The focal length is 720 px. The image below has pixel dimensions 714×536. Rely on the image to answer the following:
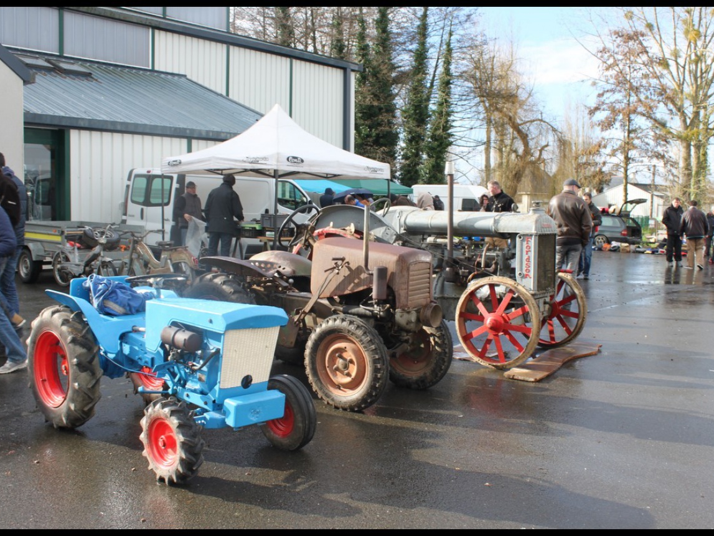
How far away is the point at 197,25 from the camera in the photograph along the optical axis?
2187cm

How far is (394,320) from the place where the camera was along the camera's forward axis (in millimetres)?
5882

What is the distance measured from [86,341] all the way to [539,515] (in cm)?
299

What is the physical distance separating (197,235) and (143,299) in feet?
28.2

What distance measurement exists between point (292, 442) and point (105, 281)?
1.67 metres

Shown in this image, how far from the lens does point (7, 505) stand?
12.4ft

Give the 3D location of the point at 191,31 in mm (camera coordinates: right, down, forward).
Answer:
(-4797, -6846, 21057)

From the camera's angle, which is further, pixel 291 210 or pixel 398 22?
pixel 398 22

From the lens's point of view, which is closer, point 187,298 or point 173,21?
point 187,298

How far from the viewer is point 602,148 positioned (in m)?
35.5

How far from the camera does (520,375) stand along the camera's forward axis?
6.74m

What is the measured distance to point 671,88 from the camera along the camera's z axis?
34.1m

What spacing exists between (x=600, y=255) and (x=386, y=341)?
19202 mm

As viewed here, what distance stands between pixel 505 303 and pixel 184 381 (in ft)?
10.9

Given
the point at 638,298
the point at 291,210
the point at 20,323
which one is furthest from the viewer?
the point at 291,210

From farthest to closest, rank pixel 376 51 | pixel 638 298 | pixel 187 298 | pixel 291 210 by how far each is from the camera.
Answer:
pixel 376 51, pixel 291 210, pixel 638 298, pixel 187 298

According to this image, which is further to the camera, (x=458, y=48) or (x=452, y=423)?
(x=458, y=48)

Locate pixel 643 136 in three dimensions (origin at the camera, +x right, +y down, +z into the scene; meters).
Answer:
(13.77, -6.33, 34.54)

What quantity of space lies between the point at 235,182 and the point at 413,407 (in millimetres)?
8976

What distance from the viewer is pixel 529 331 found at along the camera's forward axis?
21.7 feet

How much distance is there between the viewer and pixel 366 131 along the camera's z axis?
3369 cm

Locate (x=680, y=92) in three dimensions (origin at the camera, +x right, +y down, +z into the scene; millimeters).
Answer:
(15184, -8219, 33674)

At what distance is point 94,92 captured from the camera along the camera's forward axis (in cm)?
1741
